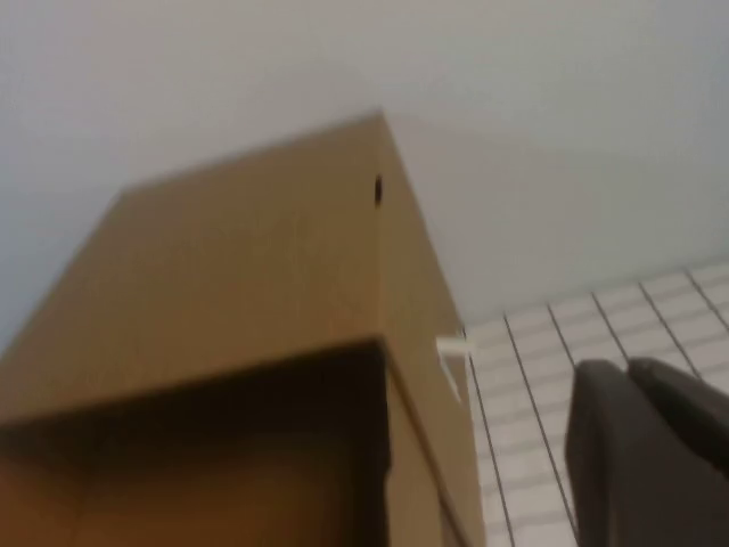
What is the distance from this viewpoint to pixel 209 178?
26.33 inches

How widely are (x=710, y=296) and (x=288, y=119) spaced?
1.503 feet

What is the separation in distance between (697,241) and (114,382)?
600mm

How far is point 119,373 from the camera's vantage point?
0.42m

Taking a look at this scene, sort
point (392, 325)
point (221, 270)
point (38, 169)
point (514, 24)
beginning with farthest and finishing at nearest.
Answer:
point (38, 169), point (514, 24), point (221, 270), point (392, 325)

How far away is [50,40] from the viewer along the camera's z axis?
0.63 metres

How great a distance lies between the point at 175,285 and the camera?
1.624ft

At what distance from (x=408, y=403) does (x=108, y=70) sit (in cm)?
45.4

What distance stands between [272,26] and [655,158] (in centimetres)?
38.3

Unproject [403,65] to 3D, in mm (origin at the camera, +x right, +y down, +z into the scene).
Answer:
(45, -202, 625)

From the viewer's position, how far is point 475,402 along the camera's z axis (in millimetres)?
688

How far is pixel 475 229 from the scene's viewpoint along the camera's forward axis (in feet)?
2.39

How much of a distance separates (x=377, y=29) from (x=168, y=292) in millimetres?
301

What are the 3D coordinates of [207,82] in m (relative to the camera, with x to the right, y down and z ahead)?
(-0.136, -0.192, 0.644)

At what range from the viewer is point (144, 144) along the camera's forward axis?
0.69m

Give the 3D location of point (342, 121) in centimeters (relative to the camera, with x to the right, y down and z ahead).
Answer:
(-1.2, -16.2, 66.5)

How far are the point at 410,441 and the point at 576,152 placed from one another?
40.5 cm

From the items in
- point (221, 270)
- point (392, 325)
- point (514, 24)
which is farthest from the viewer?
point (514, 24)

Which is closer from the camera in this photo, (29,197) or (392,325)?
(392,325)

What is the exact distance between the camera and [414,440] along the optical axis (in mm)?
391

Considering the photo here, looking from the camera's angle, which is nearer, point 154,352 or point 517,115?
point 154,352

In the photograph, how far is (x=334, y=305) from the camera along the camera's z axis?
39.7 centimetres

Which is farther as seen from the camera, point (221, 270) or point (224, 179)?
point (224, 179)
